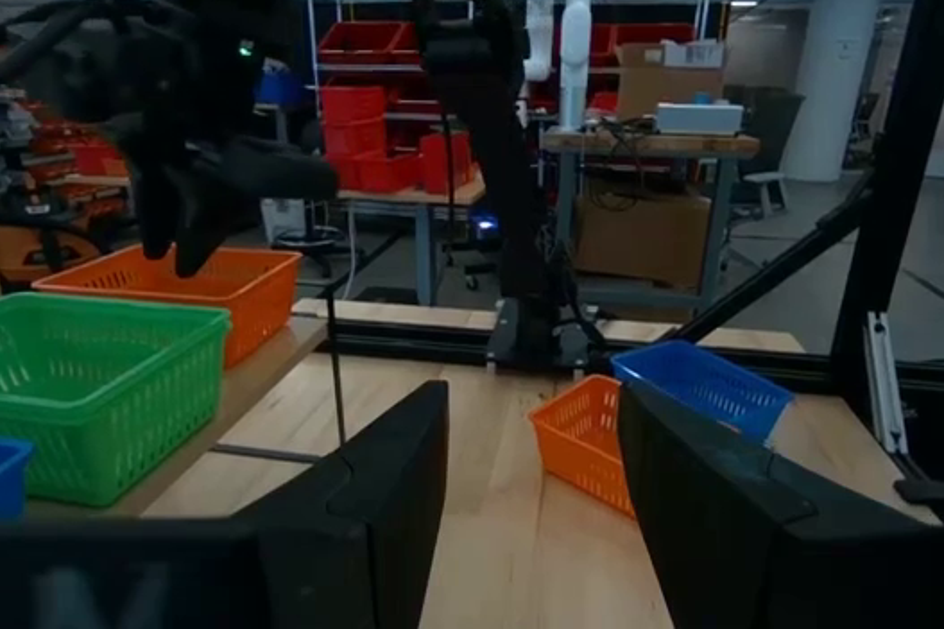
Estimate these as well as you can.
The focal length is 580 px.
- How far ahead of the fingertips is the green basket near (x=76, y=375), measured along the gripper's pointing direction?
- 0.233 metres ahead.
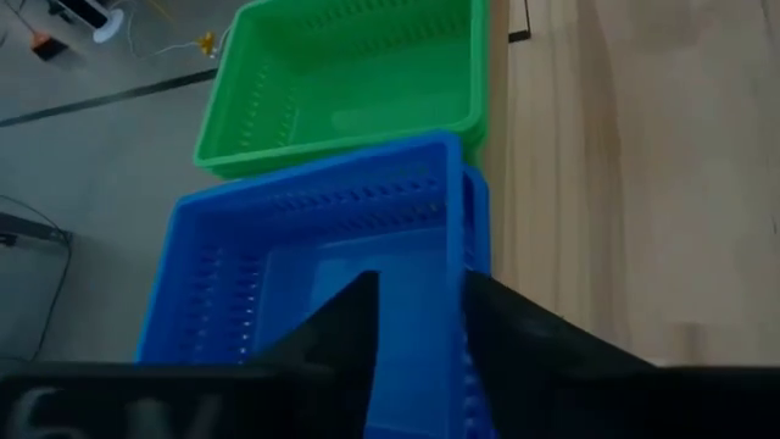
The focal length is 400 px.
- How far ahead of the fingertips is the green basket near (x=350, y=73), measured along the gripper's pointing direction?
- 0.182 metres ahead.
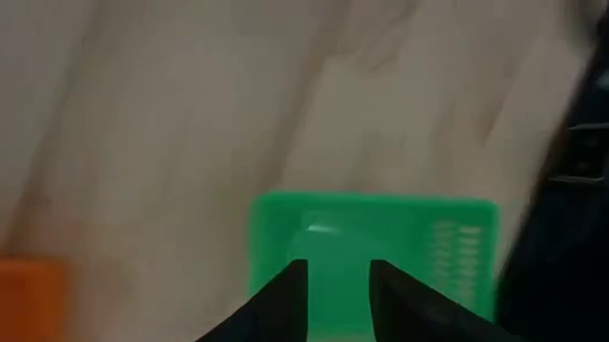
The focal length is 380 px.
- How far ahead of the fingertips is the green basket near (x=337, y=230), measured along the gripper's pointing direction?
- 0.161 metres ahead.
